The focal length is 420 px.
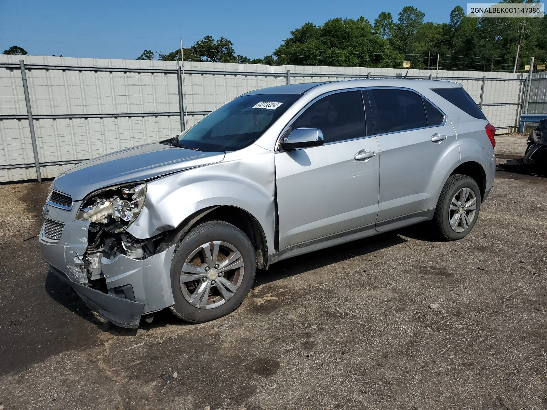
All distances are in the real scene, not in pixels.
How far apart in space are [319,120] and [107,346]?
2573 mm

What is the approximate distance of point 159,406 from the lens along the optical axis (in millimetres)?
2465

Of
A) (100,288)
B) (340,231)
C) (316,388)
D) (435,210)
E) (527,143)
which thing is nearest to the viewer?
(316,388)

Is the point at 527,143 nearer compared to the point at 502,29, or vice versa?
the point at 527,143

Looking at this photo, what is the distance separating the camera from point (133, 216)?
9.68 ft

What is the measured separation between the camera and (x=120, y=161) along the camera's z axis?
353 cm

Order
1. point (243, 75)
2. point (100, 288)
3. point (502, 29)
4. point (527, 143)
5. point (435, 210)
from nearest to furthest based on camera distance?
point (100, 288), point (435, 210), point (527, 143), point (243, 75), point (502, 29)

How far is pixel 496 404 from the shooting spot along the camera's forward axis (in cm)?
240

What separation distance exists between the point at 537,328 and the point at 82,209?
3.49 m

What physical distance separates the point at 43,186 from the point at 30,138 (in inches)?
44.1

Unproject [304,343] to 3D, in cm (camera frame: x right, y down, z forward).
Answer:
(22, 100, 304)

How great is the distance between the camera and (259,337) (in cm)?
315

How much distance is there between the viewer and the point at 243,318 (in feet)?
11.3

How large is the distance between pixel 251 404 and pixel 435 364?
124cm

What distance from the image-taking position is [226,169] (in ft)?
10.9

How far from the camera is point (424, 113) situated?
465 cm

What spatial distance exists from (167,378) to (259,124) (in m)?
2.21

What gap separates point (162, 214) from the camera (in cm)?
296

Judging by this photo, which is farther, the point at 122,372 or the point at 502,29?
the point at 502,29

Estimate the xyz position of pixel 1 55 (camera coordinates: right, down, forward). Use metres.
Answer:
(-5.49, -3.01, 8.54)

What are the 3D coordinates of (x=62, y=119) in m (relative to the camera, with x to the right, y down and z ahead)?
(-4.64, -1.88, 9.31)

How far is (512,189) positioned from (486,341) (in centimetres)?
594
